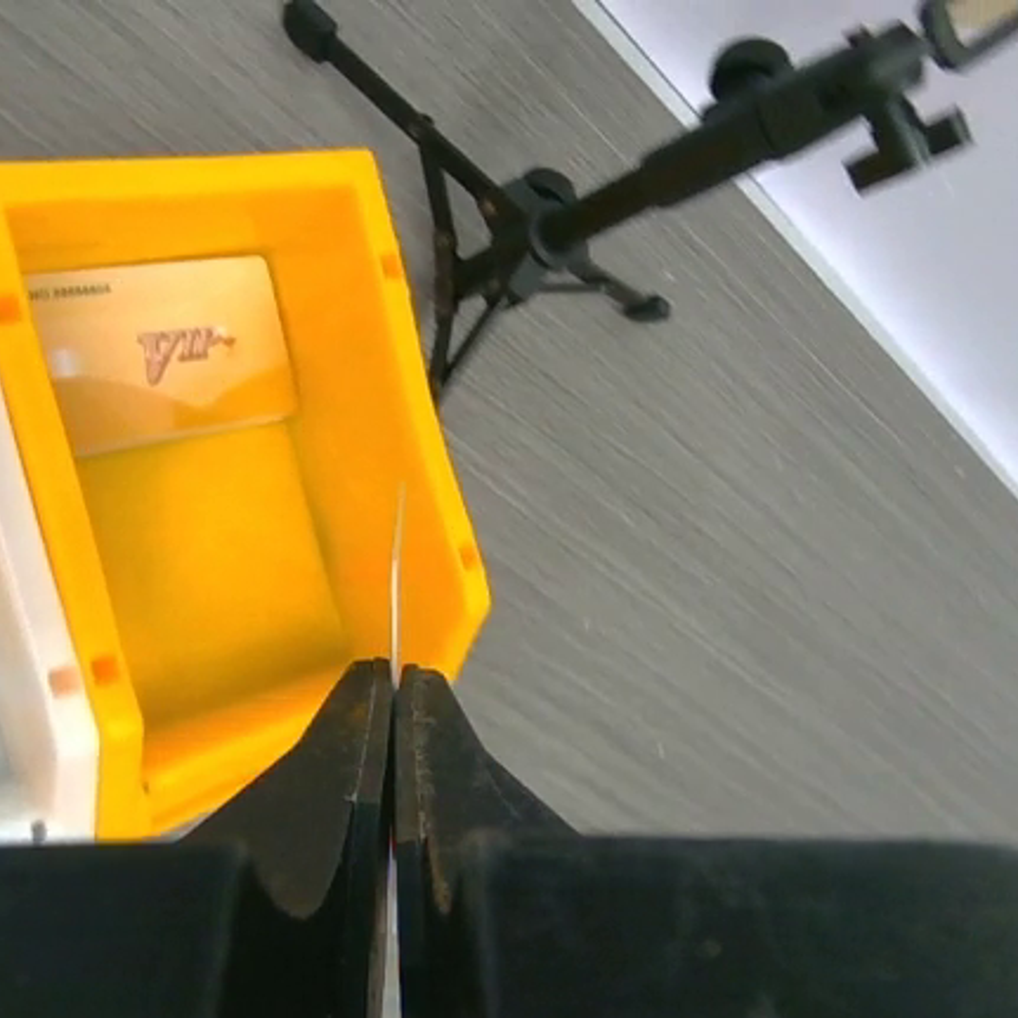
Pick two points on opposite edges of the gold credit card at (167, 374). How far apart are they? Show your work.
Real span ≈ 5.4 cm
Opposite edges: (147, 266), (179, 435)
Span in the image = √((179 - 147)² + (435 - 266)²) = 172 px
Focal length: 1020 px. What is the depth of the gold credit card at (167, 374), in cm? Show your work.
Distance from the camera = focal length · real span / span in the image = 1020 · 5.4 / 172 = 32.0 cm
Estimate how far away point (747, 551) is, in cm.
48.6
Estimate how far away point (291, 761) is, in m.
0.11
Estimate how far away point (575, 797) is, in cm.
42.2
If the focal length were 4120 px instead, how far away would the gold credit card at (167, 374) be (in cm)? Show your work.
Distance from the camera = focal length · real span / span in the image = 4120 · 5.4 / 172 = 129.3 cm
